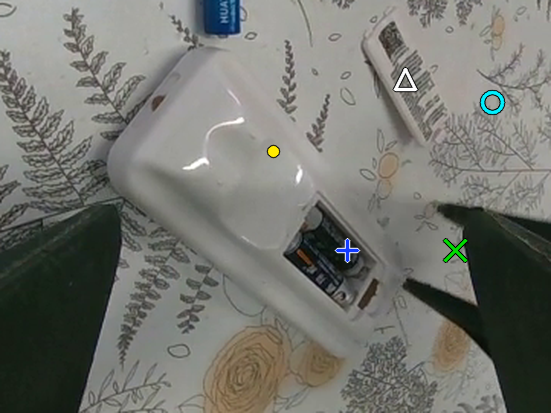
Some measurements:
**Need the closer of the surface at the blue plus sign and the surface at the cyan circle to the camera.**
surface at the blue plus sign

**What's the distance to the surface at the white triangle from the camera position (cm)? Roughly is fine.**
23

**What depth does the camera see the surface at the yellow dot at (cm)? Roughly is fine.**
17

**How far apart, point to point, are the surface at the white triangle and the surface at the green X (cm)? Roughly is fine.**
11

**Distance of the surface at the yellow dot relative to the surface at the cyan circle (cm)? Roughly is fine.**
16

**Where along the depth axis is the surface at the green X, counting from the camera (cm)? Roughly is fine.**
30

